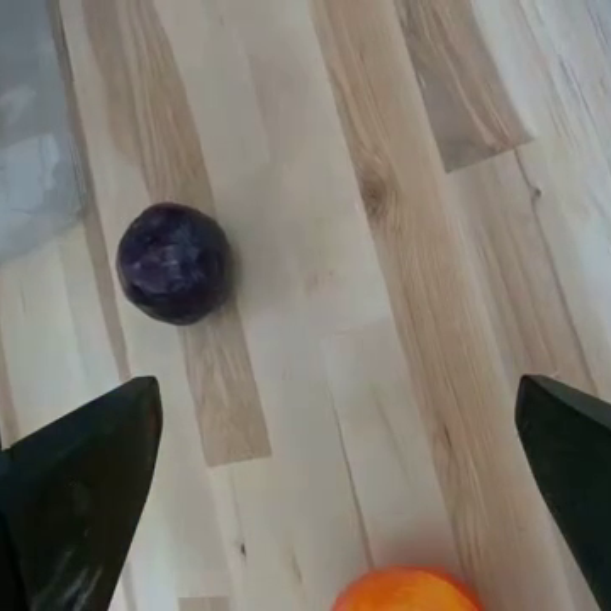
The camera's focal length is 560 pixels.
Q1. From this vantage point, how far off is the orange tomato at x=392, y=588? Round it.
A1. 23 centimeters, roughly.

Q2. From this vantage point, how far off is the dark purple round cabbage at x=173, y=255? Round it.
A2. 28 centimeters, roughly.

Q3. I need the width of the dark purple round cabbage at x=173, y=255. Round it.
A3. Roughly 6 centimeters.

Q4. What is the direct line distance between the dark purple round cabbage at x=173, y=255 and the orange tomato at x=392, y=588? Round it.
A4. ~18 centimeters

